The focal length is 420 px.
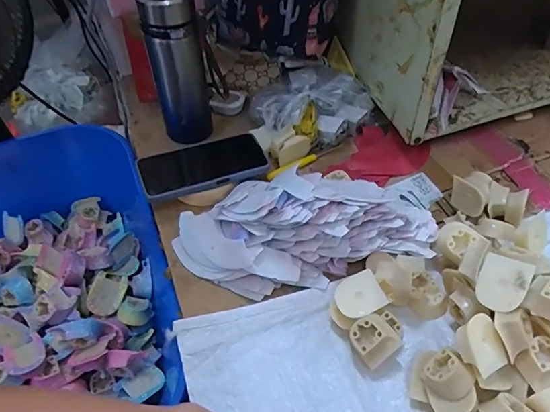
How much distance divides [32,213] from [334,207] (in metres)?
0.64

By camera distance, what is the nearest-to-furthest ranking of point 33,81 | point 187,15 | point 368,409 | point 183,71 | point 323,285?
point 368,409
point 323,285
point 187,15
point 183,71
point 33,81

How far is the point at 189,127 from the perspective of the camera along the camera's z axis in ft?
2.08

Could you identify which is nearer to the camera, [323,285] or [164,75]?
[323,285]

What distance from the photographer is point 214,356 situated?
1.375ft

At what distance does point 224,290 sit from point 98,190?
46.4cm

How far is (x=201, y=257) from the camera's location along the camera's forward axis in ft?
1.61

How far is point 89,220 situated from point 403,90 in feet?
1.93

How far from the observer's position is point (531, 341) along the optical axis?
13.98 inches

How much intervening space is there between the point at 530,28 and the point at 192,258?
76.1cm

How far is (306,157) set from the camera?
1.983 feet

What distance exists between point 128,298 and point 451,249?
0.44m

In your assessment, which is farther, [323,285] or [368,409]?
[323,285]

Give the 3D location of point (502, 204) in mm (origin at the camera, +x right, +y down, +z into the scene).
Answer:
(271, -2, 484)

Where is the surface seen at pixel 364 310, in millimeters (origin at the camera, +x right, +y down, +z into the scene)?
(93, 108, 418)

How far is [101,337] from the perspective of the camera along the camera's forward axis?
547 mm

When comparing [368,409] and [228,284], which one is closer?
[368,409]

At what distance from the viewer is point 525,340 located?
351 millimetres

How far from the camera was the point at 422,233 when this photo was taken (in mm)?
456

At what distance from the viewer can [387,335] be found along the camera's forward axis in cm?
39.3

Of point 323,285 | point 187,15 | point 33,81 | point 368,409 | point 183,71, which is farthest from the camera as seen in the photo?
point 33,81

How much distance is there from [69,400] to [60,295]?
34.2cm

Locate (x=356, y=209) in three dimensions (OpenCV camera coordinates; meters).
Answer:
(0.087, 0.004, 0.439)
